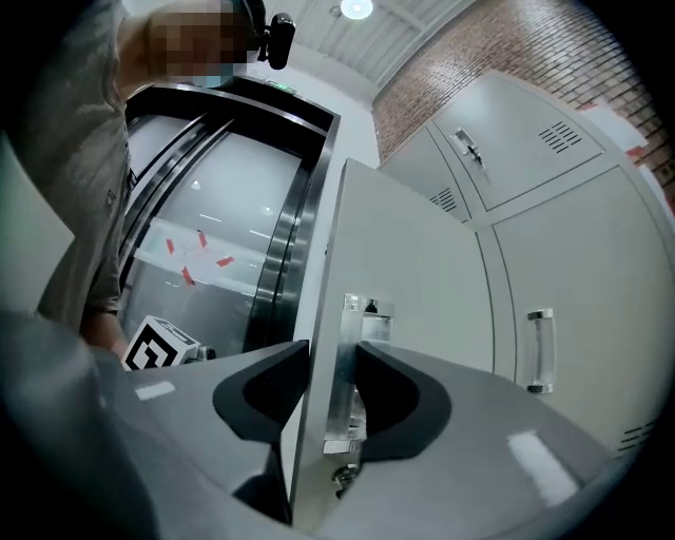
Input: What's the range from the camera to the point at x=243, y=182 (centimetres)? Answer in JSON.
Output: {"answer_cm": 92.5}
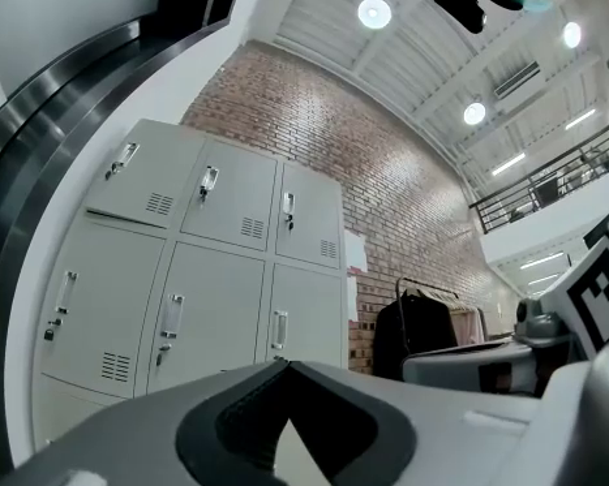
Input: What's the range from the camera to the point at x=434, y=110 (centimetres)? Answer in JSON.
Output: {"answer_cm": 360.3}
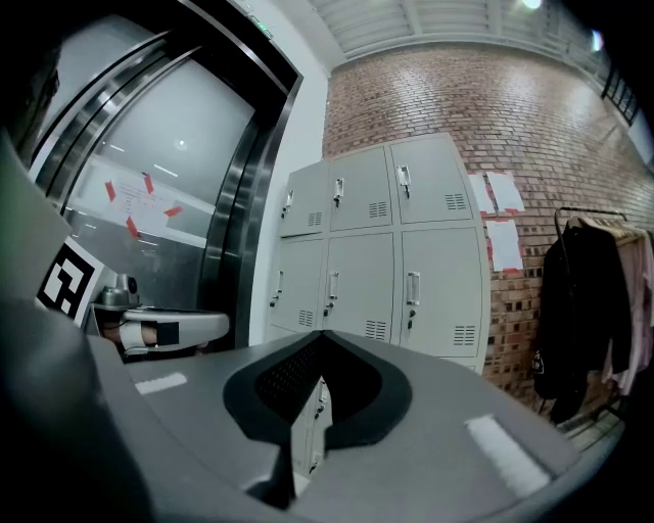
Input: What's the range from the camera to the lockers at x=378, y=254 (centimetres)? Answer in JSON.
Output: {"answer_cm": 54.9}
